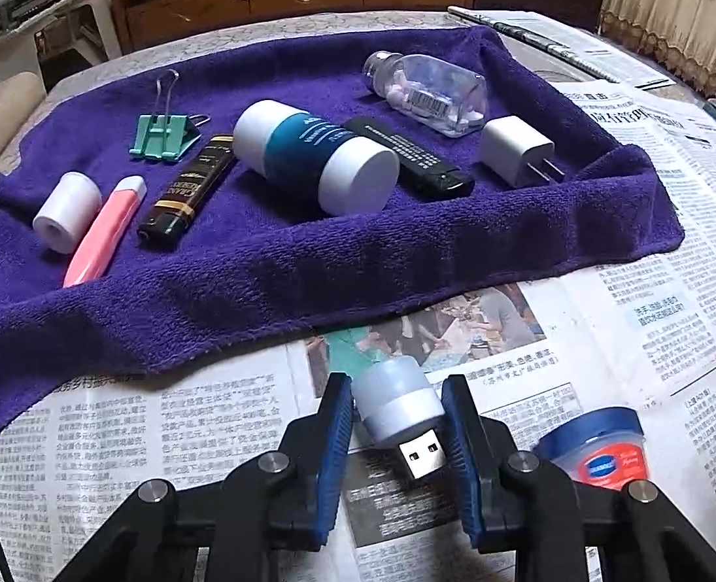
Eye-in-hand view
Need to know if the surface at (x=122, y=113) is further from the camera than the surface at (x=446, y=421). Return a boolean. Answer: True
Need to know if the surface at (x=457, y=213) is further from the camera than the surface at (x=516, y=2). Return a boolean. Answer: False
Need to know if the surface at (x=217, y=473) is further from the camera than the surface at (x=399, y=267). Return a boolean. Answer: False
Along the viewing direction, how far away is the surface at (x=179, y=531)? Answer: It's about 6.6 cm away.
